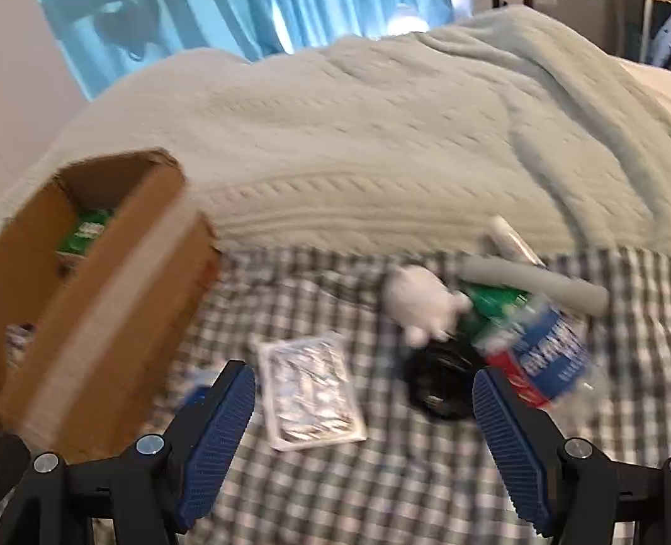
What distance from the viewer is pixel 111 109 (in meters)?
0.684

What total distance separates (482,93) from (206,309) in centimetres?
43.7

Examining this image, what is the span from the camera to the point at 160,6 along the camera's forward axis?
110.9 centimetres

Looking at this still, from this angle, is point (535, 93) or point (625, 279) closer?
point (625, 279)

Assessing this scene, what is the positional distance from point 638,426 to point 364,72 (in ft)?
2.023

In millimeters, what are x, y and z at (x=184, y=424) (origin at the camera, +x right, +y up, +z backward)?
(-36, -35, -82)

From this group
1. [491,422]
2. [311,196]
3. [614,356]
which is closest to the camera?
[491,422]

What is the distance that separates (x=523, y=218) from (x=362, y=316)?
0.554ft

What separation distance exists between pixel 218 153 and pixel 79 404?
39.3 centimetres

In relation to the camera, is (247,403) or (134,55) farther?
(134,55)

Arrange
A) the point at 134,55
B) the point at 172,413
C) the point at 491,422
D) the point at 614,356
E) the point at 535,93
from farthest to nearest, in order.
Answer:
the point at 134,55 → the point at 535,93 → the point at 172,413 → the point at 614,356 → the point at 491,422

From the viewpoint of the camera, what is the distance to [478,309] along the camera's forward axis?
28.7cm

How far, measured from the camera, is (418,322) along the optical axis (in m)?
0.277

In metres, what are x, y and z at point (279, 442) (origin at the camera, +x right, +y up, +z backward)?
(-0.043, -0.125, -0.265)

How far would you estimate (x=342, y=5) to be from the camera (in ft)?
6.483

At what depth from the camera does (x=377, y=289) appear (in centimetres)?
33.4

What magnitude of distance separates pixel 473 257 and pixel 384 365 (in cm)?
11.3

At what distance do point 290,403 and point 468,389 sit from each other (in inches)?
5.23

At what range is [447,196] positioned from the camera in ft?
1.126

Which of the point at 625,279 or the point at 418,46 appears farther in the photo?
the point at 418,46

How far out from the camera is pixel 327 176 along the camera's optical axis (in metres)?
0.391

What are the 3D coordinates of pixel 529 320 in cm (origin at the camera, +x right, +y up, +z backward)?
(11.8, -3.0, -21.5)

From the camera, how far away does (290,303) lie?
343mm
